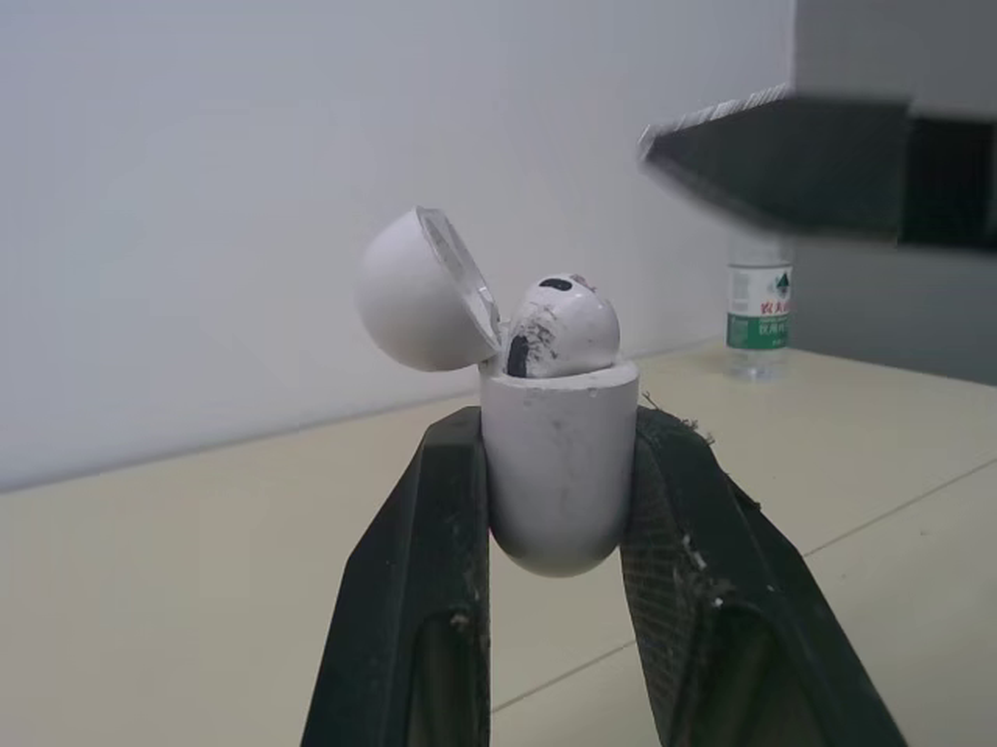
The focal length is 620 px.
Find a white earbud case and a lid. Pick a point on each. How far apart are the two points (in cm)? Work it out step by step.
White earbud case: at (558, 452), depth: about 7.4 cm
Lid: at (416, 288), depth: about 7.2 cm
Gap in the image plane: about 2.6 cm
Depth gap = 7.4 - 7.2 = 0.2 cm
Distance = sqrt(gap in the image plane^2 + depth gap^2) = sqrt(2.6^2 + 0.2^2) = 2.6 cm
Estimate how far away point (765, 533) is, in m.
0.066
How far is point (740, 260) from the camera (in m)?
0.669
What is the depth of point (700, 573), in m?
0.062
